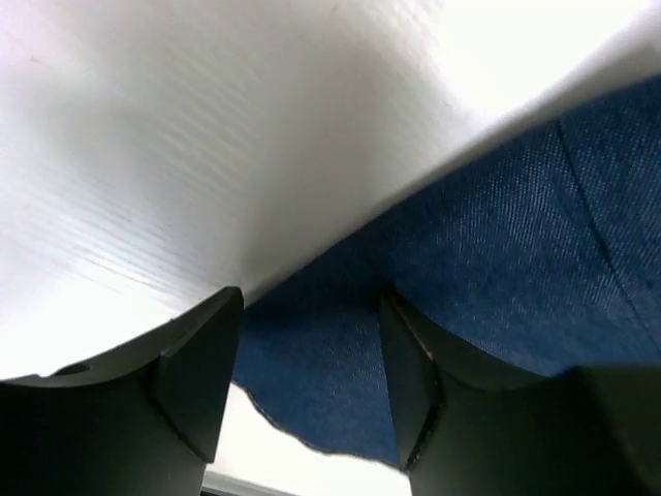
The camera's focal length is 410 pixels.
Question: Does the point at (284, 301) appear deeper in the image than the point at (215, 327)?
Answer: Yes

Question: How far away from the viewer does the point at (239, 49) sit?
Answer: 9.3 centimetres

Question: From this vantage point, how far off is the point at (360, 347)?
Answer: 17.0 centimetres

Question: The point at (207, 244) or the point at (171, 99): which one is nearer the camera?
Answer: The point at (171, 99)

